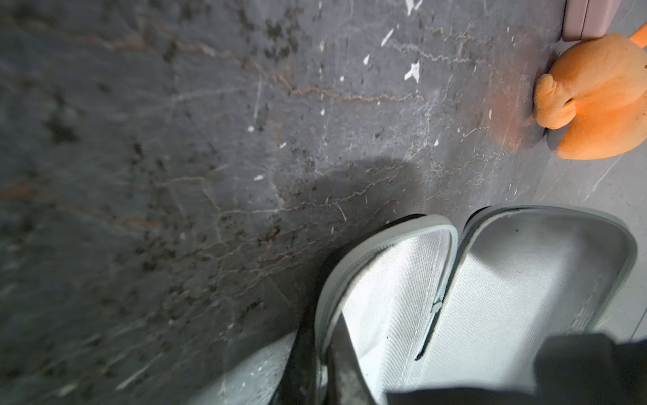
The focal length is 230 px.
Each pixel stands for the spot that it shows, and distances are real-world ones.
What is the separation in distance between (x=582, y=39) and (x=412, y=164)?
27.0 centimetres

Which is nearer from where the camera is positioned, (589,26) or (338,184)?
(338,184)

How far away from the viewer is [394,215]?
0.405 feet

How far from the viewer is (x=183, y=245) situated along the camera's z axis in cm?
5.9

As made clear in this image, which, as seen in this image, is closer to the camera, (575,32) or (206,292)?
(206,292)

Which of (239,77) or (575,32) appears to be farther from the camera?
(575,32)

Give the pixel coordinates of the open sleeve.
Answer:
(507, 280)

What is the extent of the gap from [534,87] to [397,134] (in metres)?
0.228

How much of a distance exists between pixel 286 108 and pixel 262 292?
5.9 cm

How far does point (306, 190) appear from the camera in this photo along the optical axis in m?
0.080

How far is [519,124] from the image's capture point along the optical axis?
9.08 inches

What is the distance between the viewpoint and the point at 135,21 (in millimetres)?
42

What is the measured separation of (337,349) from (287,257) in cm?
3.2

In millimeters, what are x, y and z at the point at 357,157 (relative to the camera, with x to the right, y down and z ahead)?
(14, -14, 91)

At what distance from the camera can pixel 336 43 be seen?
0.070m

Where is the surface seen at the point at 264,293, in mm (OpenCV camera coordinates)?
(-21, 33, 81)

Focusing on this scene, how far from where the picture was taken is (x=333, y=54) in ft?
0.232

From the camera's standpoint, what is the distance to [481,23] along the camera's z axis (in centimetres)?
12.3
